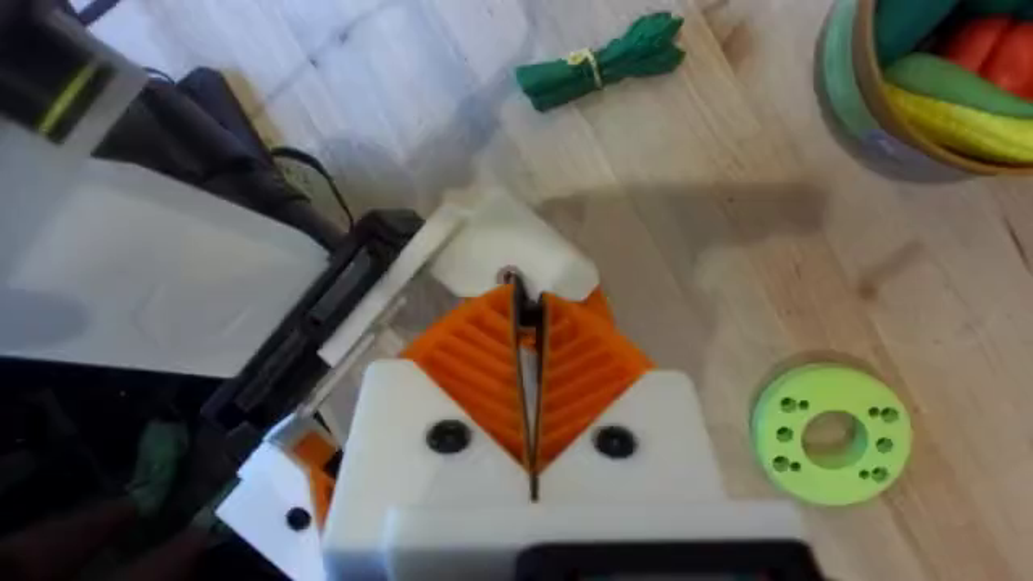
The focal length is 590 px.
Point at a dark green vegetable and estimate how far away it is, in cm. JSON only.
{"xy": [606, 63], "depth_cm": 34.8}
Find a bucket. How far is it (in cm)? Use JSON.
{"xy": [904, 87], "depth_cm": 27.8}
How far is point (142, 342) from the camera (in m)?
0.173
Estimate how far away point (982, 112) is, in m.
0.260
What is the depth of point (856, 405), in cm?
35.3
